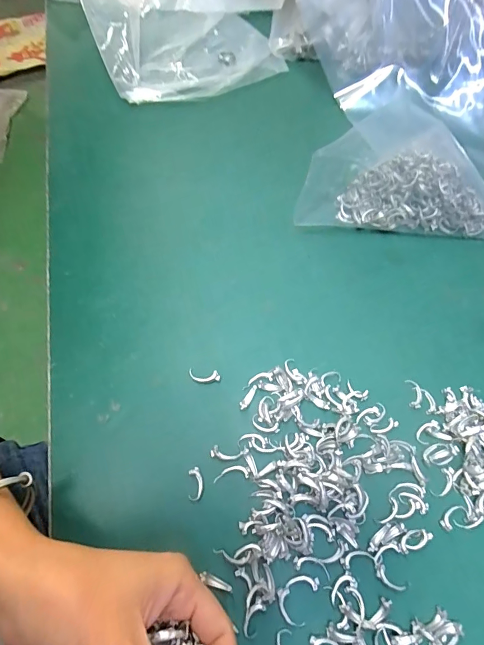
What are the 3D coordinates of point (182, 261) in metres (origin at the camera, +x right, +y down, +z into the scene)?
(-0.053, -0.054, 0.363)

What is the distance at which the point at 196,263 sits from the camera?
361mm

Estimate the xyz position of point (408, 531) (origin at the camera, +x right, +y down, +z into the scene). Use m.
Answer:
(0.112, 0.140, 0.261)

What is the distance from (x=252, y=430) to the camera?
0.293 m

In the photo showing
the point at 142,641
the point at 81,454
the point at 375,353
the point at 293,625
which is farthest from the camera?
the point at 375,353

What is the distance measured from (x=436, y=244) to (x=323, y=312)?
137 millimetres

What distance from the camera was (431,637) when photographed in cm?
23.2

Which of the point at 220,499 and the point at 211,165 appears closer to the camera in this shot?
the point at 220,499

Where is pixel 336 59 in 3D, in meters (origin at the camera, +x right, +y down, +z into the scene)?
(0.116, -0.323, 0.496)

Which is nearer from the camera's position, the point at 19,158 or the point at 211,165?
the point at 211,165

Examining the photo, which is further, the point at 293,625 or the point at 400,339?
the point at 400,339

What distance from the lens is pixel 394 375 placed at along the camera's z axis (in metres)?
0.315

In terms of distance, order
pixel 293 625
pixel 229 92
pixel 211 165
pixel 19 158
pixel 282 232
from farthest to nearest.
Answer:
pixel 19 158
pixel 229 92
pixel 211 165
pixel 282 232
pixel 293 625

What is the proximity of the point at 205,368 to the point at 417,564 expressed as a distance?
197mm

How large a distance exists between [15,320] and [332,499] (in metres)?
1.171

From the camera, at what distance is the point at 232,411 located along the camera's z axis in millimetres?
299

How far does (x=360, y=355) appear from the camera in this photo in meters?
0.324

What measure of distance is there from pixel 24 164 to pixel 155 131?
1.250 metres

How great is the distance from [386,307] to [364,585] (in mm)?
210

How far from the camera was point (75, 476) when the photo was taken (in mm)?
279

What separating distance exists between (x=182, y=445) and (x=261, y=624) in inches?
4.72

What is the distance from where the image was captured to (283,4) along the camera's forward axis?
538 mm

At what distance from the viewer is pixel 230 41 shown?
0.514m
